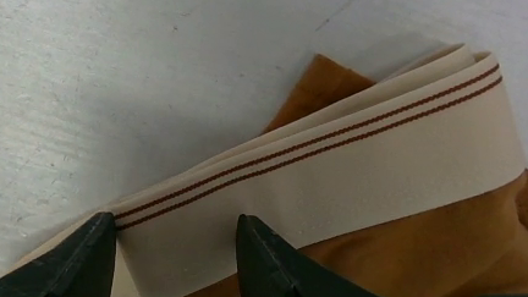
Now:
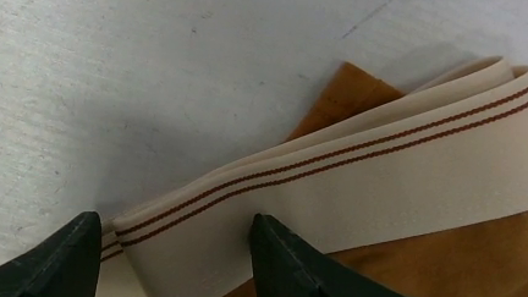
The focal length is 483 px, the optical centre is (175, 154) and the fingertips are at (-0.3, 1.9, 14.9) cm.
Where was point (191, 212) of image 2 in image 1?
[177, 204]
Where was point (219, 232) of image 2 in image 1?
[204, 224]
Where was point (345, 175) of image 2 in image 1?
[322, 162]
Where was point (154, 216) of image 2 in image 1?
[142, 205]
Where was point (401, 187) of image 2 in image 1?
[372, 170]
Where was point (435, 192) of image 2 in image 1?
[405, 173]
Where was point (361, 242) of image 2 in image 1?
[342, 230]
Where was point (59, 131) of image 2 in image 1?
[53, 125]
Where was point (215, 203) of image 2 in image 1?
[201, 196]
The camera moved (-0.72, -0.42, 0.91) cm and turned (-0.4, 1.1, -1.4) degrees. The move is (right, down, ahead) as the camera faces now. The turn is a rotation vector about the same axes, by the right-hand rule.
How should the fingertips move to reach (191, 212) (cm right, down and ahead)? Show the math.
Same point in image 1: (177, 204)
Lens distortion: small
Corrected for the turn = (177, 204) rotated by (0.4, -1.1, 1.4) degrees = (167, 201)
Disparity in x = 167 - 191 = -24 px
Pixels from centre = 167 - 175 = -8 px
Depth = (focal length · move right - pixels from centre · move ahead) / disparity = (483 · (-0.72) - (-8) · 0.91) / (-24) = (-347.76 - (-7.28)) / (-24) = -340.48 / (-24) = 14.2 cm
Right of the camera = (x - centre x) · depth / focal length = (191 - 175) · 14.2 / 483 = 0.5 cm
Down from the camera = (y - centre y) · depth / focal length = (212 - 154) · 14.2 / 483 = 1.7 cm
From the fingertips = (right, down, depth) - fingertips = (0.5, 1.7, 14.2) - (-0.3, 1.9, 14.9) = (0.8, -0.2, -0.7) cm
Is that point where the fingertips would close? yes
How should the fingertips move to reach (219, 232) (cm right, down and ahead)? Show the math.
Same point in image 1: (204, 224)
Lens distortion: small
Corrected for the turn = (204, 224) rotated by (0.4, -1.1, 1.4) degrees = (193, 221)
Disparity in x = 193 - 219 = -26 px
Pixels from centre = 193 - 175 = 18 px
Depth = (focal length · move right - pixels from centre · move ahead) / disparity = (483 · (-0.72) - 18 · 0.91) / (-26) = (-347.76 - 16.38) / (-26) = -364.14 / (-26) = 14.0 cm
Right of the camera = (x - centre x) · depth / focal length = (219 - 175) · 14.0 / 483 = 1.3 cm
Down from the camera = (y - centre y) · depth / focal length = (232 - 154) · 14.0 / 483 = 2.3 cm
From the fingertips = (right, down, depth) - fingertips = (1.3, 2.3, 14.0) - (-0.3, 1.9, 14.9) = (1.6, 0.4, -0.9) cm
Is that point where the fingertips would close? yes
